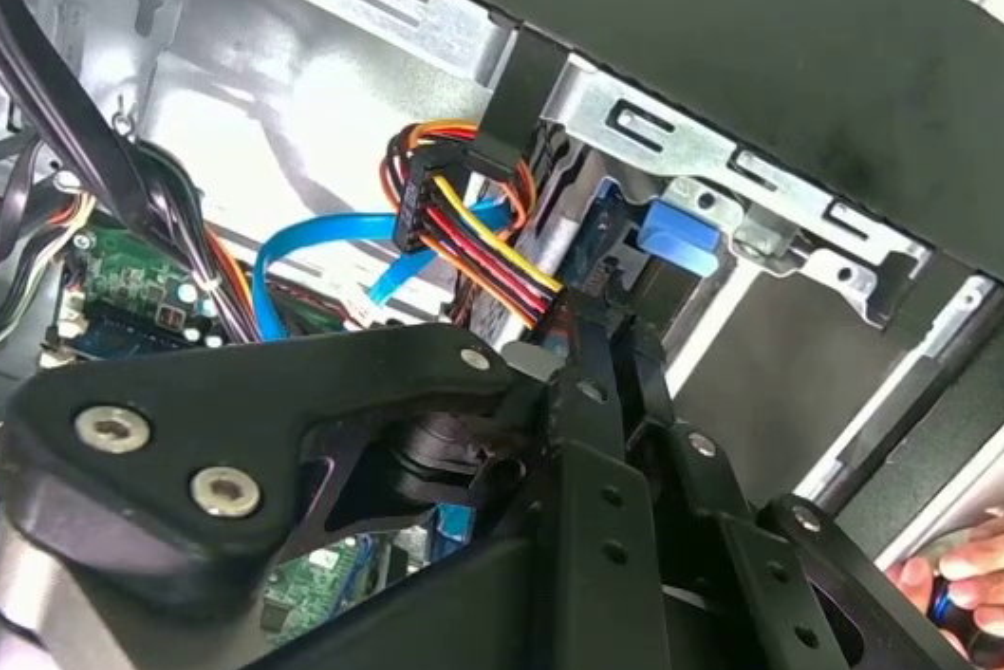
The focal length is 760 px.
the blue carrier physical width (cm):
1
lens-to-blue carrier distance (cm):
15
